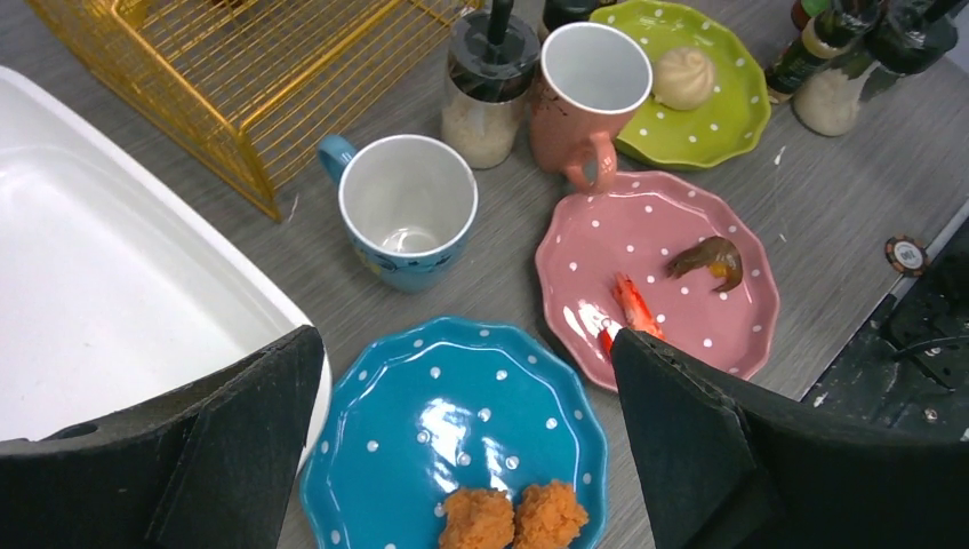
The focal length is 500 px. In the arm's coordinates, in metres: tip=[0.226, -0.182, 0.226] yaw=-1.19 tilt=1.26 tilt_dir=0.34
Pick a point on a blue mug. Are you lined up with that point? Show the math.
Blue mug: at (405, 182)
Where the gripper would land if lowered vertically: (442, 415)
Offset right in the image ~ -0.032 m
Offset up in the image ~ 0.143 m
Image right, in the arm's axes = (cos(yaw), sin(yaw)) = (cos(-1.19), sin(-1.19)) = (0.372, -0.928)
Image up, in the arm's axes = (-sin(yaw), cos(yaw)) = (0.928, 0.372)
Move = offset right * image right + offset up * image up = -0.032 * (0.372, -0.928) + 0.143 * (0.928, 0.372) = (0.121, 0.083) m
Goal = tip + move = (0.226, -0.182) + (0.121, 0.083) = (0.347, -0.099) m
Length of the move = sqrt(0.121**2 + 0.083**2) = 0.147 m
Lined up (within 0.02 m)? 0.147 >= 0.02, so no
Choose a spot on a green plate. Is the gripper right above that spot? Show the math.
Green plate: at (681, 140)
Where the gripper would land if lowered vertically: (442, 415)
Offset right in the image ~ 0.213 m
Offset up in the image ~ 0.247 m
Image right, in the arm's axes = (cos(yaw), sin(yaw)) = (cos(-1.19), sin(-1.19)) = (0.372, -0.928)
Image up, in the arm's axes = (-sin(yaw), cos(yaw)) = (0.928, 0.372)
Move = offset right * image right + offset up * image up = 0.213 * (0.372, -0.928) + 0.247 * (0.928, 0.372) = (0.308, -0.106) m
Goal = tip + move = (0.226, -0.182) + (0.308, -0.106) = (0.534, -0.288) m
Length of the move = sqrt(0.308**2 + (-0.106)**2) = 0.326 m
Lined up (within 0.02 m)? 0.326 >= 0.02, so no
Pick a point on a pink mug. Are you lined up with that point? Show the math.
Pink mug: at (593, 82)
Where the gripper would land if lowered vertically: (442, 415)
Offset right in the image ~ 0.109 m
Offset up in the image ~ 0.248 m
Image right, in the arm's axes = (cos(yaw), sin(yaw)) = (cos(-1.19), sin(-1.19)) = (0.372, -0.928)
Image up, in the arm's axes = (-sin(yaw), cos(yaw)) = (0.928, 0.372)
Move = offset right * image right + offset up * image up = 0.109 * (0.372, -0.928) + 0.248 * (0.928, 0.372) = (0.271, -0.009) m
Goal = tip + move = (0.226, -0.182) + (0.271, -0.009) = (0.497, -0.191) m
Length of the move = sqrt(0.271**2 + (-0.009)**2) = 0.271 m
Lined up (within 0.02 m)? 0.271 >= 0.02, so no
